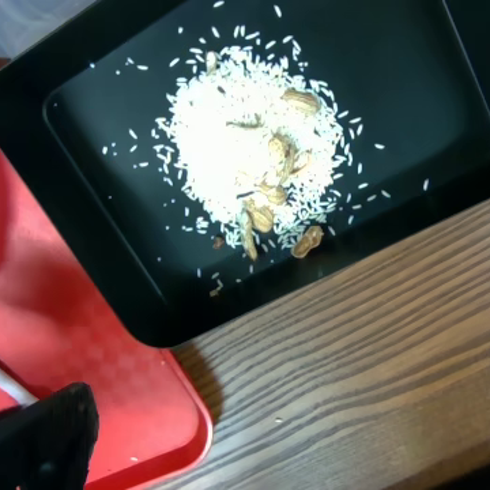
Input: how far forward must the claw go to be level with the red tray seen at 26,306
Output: 20.3 cm
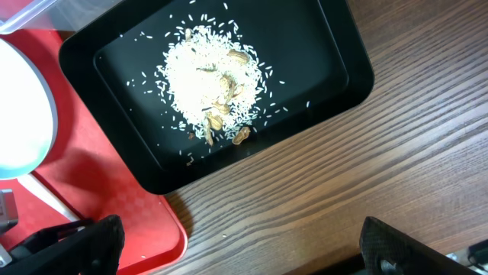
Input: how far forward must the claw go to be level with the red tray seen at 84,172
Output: 20.3 cm
